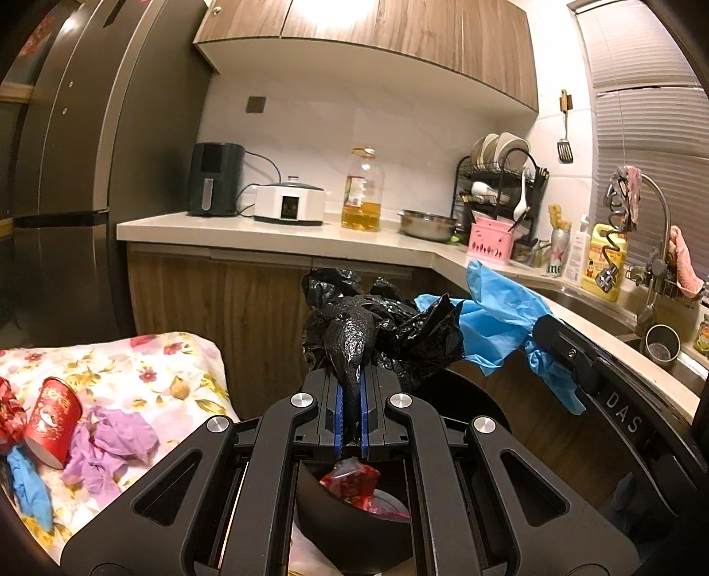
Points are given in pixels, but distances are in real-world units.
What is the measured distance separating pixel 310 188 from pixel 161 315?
2.275ft

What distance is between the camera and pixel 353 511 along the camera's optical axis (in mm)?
132

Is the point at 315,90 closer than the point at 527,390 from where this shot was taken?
No

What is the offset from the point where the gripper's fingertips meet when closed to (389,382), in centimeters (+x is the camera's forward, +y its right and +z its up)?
(-4.0, 1.4, -0.1)

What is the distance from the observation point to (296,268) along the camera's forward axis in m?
0.74

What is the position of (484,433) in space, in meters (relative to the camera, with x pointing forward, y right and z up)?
(0.061, 0.037, -0.043)

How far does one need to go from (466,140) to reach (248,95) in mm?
1163

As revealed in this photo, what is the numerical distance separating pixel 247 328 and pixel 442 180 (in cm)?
116.2

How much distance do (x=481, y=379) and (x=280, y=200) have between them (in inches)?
32.35

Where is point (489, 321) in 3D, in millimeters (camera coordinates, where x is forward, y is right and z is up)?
(155, 88, -25)

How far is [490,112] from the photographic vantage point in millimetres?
1089

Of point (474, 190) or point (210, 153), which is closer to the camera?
point (210, 153)

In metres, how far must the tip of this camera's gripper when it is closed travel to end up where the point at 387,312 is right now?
0.03

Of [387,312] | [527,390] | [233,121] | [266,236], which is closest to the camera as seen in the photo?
[387,312]

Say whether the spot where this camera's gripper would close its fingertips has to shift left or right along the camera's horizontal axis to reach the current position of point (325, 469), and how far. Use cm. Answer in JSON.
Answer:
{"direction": "left", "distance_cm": 3.7}

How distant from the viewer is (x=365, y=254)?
738mm

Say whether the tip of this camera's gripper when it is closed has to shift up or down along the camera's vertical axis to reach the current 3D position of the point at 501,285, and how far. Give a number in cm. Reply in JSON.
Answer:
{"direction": "up", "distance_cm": 3.3}

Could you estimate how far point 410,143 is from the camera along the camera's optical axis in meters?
1.21

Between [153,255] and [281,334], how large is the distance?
0.48 meters

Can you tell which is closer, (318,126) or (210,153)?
(210,153)

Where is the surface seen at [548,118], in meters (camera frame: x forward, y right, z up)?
(0.815, 0.906, 0.754)

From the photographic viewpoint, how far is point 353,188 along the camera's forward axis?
1.03 m

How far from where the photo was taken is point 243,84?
1000mm

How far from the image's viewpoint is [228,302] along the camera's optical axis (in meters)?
0.74

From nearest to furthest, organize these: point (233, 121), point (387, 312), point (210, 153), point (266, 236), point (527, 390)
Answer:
point (387, 312), point (527, 390), point (266, 236), point (210, 153), point (233, 121)

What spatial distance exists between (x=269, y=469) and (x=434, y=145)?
146.9 cm

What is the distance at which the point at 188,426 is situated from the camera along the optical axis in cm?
24.2
